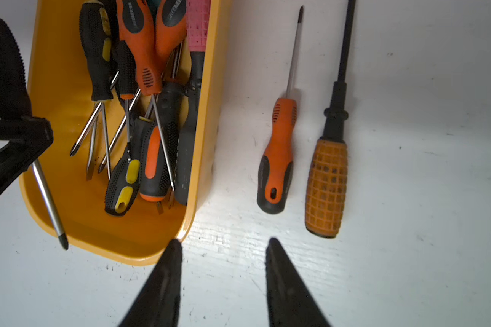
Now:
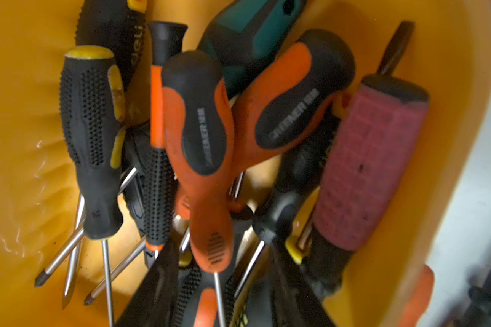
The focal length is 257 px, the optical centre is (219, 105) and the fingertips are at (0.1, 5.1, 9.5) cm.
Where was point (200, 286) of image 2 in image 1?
[152, 128]
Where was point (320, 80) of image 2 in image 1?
out of view
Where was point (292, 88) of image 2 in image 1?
out of view
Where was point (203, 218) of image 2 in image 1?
[139, 61]
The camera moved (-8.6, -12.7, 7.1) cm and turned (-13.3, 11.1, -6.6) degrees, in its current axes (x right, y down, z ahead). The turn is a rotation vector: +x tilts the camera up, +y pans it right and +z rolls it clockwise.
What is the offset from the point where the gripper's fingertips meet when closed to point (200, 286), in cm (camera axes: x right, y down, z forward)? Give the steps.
In image 1: (152, 128)
Lens distortion: small
Without the rotation = (152, 128) rotated by (13.3, -11.1, 6.6) degrees = (95, 56)
Disparity in y = 56 - 286 = -230 px
Pixels from centre = 56 - 105 = -49 px
Depth = (focal length × move down - pixels from centre × move ahead) / disparity = (257 × (-12.7) - (-49) × 7.1) / (-230) = (-3263.9 - (-347.9)) / (-230) = -2916 / (-230) = 12.7 cm
Right of the camera ≈ -0.9 cm
Down from the camera ≈ 8.4 cm
From the fingertips = (right, down, depth) - fingertips = (-0.9, 8.4, 12.7) - (0.1, 5.1, 9.5) = (-1.0, 3.3, 3.2) cm
Would closing now pinch that exact spot? no
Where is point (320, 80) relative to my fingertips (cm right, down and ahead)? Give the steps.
In image 1: out of view, so can't triangulate
Depth by eye ≈ 9.5 cm
Right of the camera = (x - centre x) × depth / focal length = (320 - 219) × 9.5 / 257 = 3.7 cm
Down from the camera = (y - centre y) × depth / focal length = (80 - 105) × 9.5 / 257 = -0.9 cm
From the fingertips = (right, down, depth) - fingertips = (3.7, -0.9, 9.5) - (0.1, 5.1, 9.5) = (3.6, -6.0, 0.0) cm
Would closing now pinch that exact spot? no
